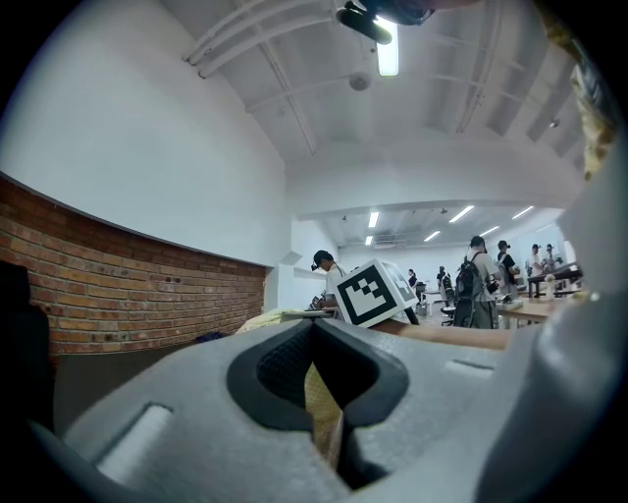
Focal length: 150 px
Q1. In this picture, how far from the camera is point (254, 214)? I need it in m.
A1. 1.46 m

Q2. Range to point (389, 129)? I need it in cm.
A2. 169 cm

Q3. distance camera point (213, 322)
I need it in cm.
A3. 104 cm

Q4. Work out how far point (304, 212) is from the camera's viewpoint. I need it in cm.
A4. 194 cm

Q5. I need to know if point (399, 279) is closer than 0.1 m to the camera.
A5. No

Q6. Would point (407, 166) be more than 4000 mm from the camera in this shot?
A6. No

